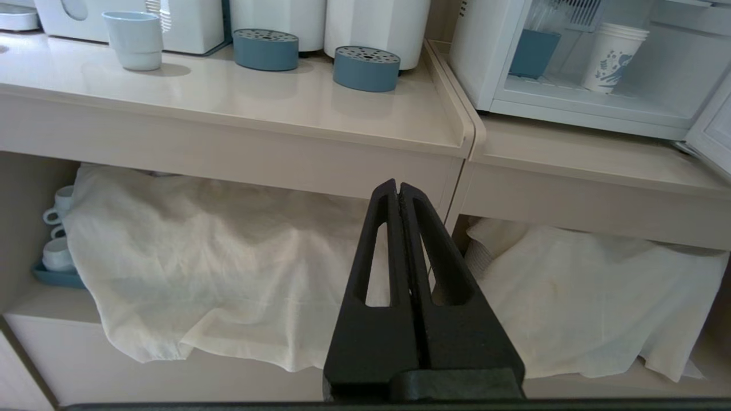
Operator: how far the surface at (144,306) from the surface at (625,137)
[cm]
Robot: 98.9 centimeters
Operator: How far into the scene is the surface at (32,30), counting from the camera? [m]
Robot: 0.683 meters
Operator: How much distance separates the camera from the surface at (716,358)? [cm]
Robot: 90.3 centimeters
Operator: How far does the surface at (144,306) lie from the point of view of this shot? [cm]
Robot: 78.4 centimeters
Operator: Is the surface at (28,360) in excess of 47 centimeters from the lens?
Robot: Yes
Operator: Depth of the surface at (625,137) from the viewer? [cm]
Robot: 63.3 centimeters
